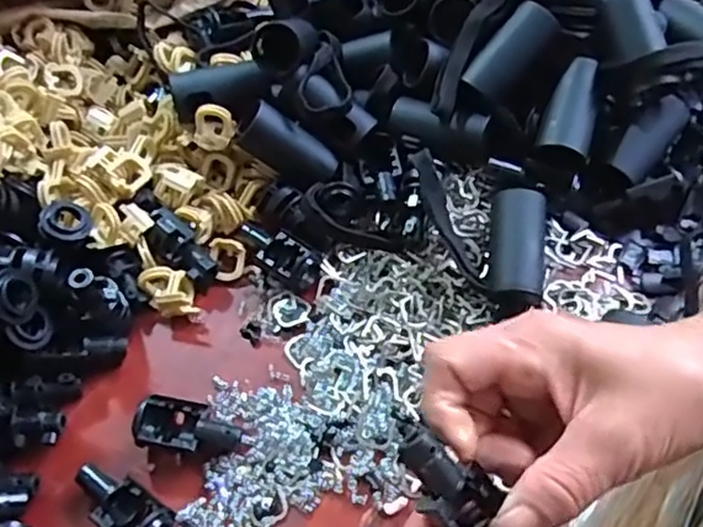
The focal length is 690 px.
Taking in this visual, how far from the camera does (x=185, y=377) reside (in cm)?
38.3

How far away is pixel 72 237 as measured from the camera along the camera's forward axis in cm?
38.7

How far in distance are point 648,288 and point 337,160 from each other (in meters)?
0.197

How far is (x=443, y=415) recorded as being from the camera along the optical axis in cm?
23.8

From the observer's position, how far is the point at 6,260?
0.364 metres

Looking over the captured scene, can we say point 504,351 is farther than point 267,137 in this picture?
No

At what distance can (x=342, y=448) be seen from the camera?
351mm

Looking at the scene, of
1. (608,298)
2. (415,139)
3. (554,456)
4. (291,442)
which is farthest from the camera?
(415,139)

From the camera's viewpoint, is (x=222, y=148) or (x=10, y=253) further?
(x=222, y=148)

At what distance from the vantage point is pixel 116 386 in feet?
1.250

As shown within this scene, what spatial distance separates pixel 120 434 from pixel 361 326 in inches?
5.55

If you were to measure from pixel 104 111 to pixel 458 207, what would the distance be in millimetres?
246

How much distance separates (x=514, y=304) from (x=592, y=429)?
0.512 ft

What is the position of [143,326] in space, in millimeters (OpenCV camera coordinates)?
(-120, 37, 397)

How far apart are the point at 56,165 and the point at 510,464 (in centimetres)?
32.7

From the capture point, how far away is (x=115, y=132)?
0.453 m

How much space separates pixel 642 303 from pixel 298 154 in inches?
8.53

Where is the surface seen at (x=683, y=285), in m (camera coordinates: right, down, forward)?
(0.186, 0.012, 0.388)

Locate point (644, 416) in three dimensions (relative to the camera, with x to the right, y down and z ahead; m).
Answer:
(0.097, 0.051, 0.229)

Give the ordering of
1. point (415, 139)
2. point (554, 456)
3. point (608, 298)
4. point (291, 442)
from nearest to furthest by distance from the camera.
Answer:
1. point (554, 456)
2. point (291, 442)
3. point (608, 298)
4. point (415, 139)

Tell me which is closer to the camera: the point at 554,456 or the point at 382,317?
the point at 554,456

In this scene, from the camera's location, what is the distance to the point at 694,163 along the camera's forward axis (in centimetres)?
42.9

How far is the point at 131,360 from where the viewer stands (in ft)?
1.278
